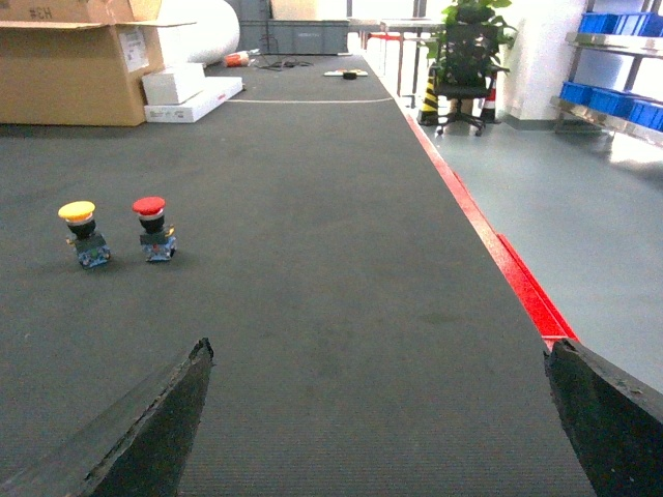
range the spot at pixel (384, 418) to the spot at pixel (69, 192) (mm) ... 705
range the spot at pixel (193, 283) to the spot at pixel (422, 428) (mm) ... 310
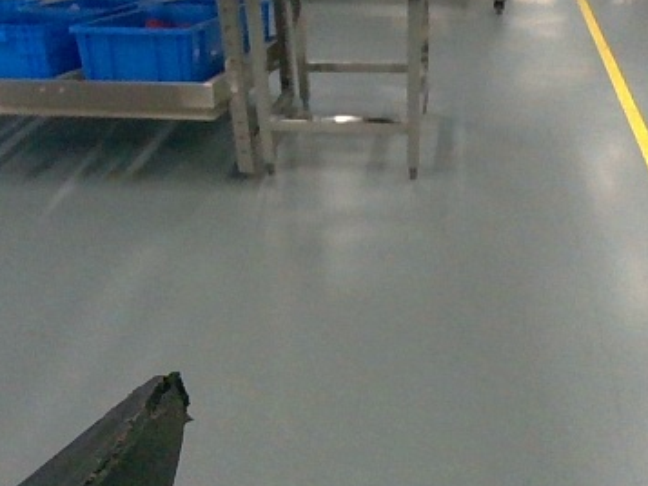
range the spot at pixel (264, 116) to the spot at pixel (211, 115) (mm) ... 213
range the spot at pixel (175, 390) to the spot at pixel (106, 60) (mm) ... 2191
